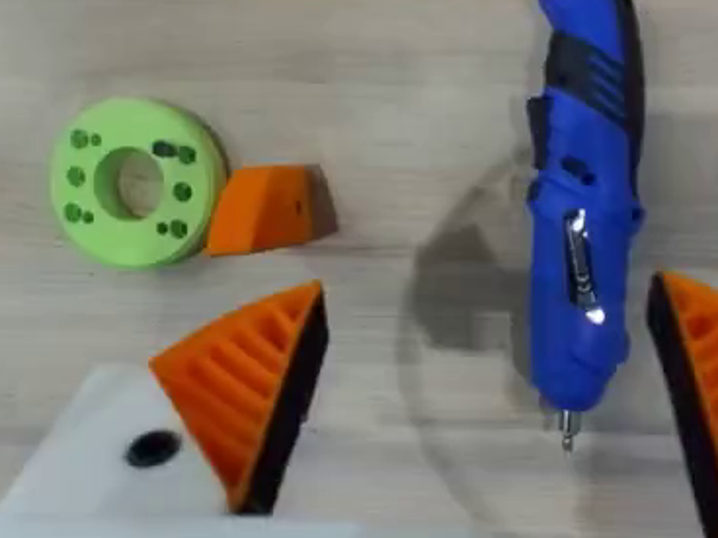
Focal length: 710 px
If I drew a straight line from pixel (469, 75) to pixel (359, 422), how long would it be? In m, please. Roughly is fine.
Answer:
They're about 0.19 meters apart.
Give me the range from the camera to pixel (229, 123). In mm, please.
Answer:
Estimated at 392 millimeters.
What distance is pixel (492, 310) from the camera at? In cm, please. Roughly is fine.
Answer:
It's about 37 centimeters away.
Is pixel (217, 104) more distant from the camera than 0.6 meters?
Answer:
nope
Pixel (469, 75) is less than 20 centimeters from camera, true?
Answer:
nope
